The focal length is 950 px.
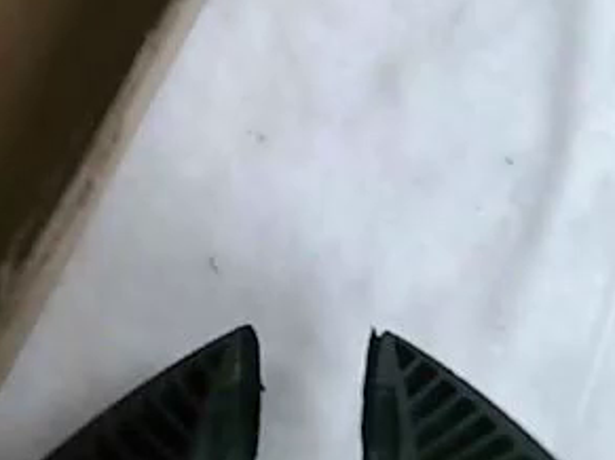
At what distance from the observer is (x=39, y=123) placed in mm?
156

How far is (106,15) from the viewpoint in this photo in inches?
6.23

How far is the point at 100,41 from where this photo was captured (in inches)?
6.22

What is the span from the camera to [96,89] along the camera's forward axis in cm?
15.8

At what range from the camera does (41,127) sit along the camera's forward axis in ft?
0.512

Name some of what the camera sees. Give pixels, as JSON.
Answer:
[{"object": "box wall", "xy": [98, 193]}]

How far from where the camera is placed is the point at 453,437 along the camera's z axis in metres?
0.109

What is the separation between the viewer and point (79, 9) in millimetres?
157

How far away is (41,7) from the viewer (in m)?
0.156
